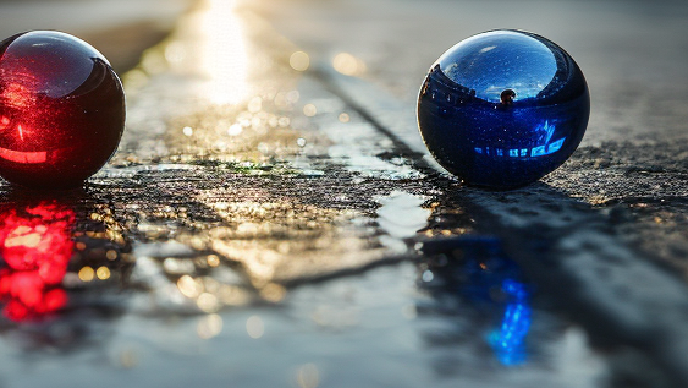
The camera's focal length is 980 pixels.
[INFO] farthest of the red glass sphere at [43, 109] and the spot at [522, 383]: The red glass sphere at [43, 109]
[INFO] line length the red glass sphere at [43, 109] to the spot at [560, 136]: 75 millimeters
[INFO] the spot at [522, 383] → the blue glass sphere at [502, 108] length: 40 millimeters
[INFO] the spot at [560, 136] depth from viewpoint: 143 millimeters
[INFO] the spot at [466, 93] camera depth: 143 millimeters
